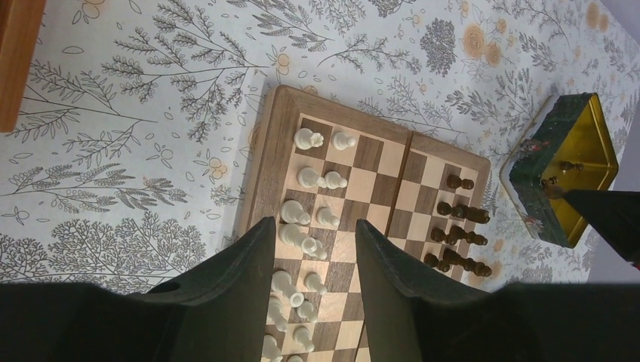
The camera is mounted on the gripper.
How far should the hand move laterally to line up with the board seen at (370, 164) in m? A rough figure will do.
right by 0.05
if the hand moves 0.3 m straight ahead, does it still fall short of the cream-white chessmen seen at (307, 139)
no
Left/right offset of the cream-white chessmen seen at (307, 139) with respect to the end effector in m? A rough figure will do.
left by 0.01
